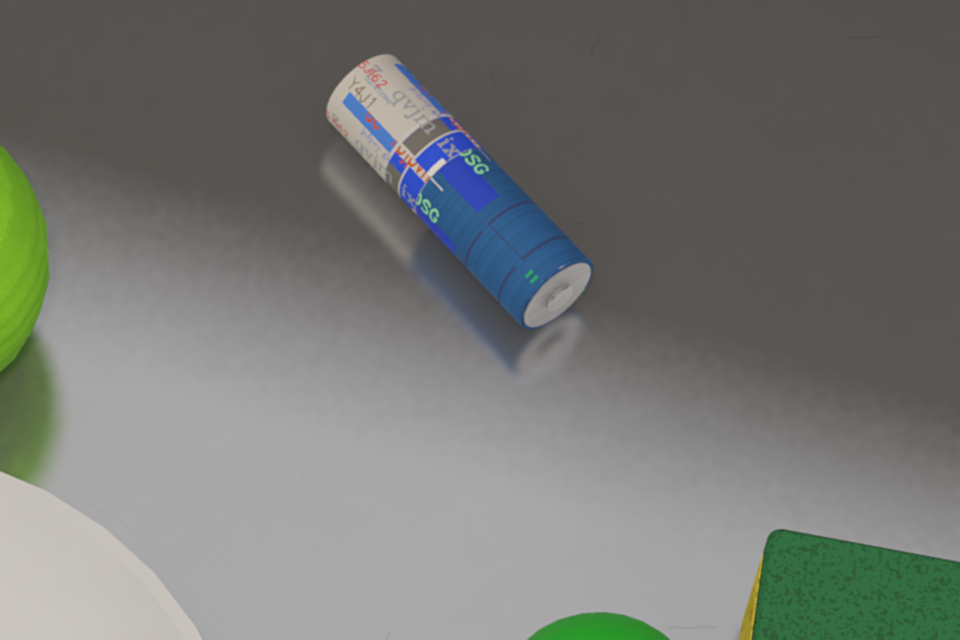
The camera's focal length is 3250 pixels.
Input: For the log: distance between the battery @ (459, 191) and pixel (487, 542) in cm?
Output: around 8.0 centimetres
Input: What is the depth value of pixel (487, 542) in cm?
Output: around 68.9 centimetres
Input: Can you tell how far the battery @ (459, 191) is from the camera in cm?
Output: around 71.4 centimetres
